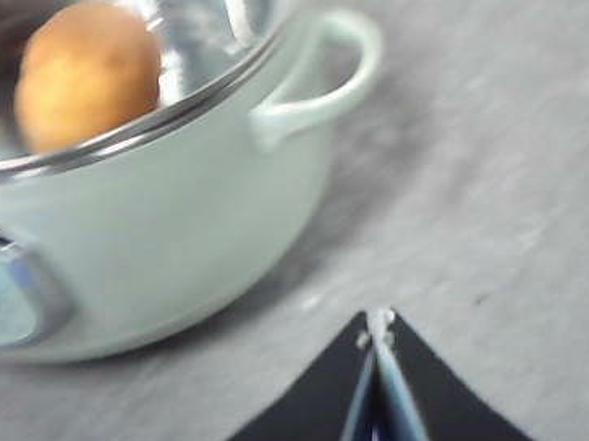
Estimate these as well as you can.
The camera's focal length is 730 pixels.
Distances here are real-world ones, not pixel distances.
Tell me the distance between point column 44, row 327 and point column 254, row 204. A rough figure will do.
10 cm
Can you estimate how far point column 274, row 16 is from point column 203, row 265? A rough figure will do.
11 cm
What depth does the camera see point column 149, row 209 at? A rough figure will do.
29 cm
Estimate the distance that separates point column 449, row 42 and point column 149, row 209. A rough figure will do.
29 cm
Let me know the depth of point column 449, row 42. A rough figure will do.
50 cm
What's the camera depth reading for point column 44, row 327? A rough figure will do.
31 cm
